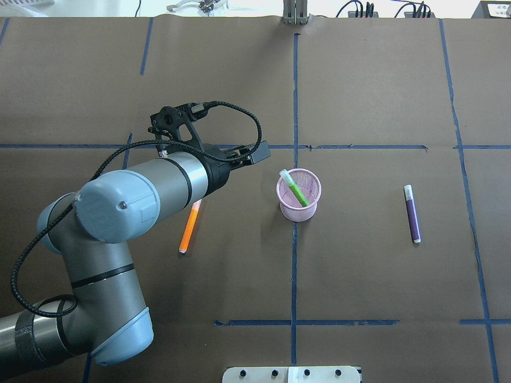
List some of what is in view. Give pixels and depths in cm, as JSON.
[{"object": "aluminium frame post", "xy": [295, 11], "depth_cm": 99.2}, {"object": "black power strip", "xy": [359, 12], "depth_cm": 113.3}]
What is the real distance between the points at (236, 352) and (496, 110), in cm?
83.3
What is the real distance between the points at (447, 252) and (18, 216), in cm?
95.0
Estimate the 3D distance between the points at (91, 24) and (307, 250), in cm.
86.4
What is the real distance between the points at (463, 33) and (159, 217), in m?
0.97
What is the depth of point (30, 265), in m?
0.79
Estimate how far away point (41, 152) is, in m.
0.89
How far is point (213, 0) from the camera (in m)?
1.18
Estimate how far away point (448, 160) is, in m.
0.89
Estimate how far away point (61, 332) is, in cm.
44.1
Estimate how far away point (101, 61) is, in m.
0.98
